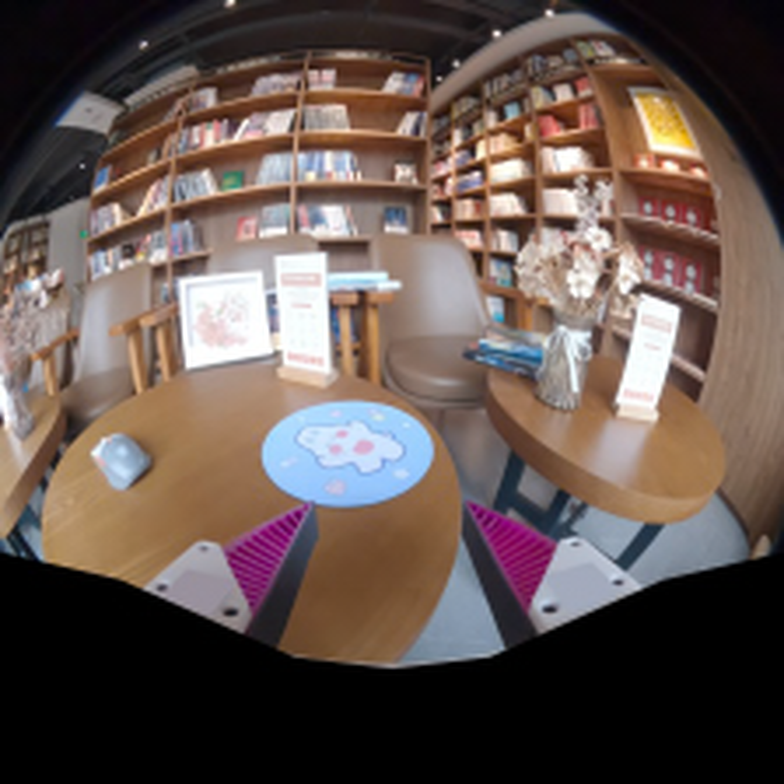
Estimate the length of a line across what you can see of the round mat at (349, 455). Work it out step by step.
Physical size ≈ 19.4 cm
Edges: (264, 455), (432, 455)
Apparent size = 432 - 264 = 168 px
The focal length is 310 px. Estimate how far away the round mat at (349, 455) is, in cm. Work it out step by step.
Depth = focal length · physical size / apparent size = 310 · 19.4 / 168 = 35.8 cm
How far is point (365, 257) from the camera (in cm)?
204.5
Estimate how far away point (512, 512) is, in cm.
85.3
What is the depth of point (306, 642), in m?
0.146
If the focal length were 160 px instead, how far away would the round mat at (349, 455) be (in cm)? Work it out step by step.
Depth = focal length · physical size / apparent size = 160 · 19.4 / 168 = 18.5 cm
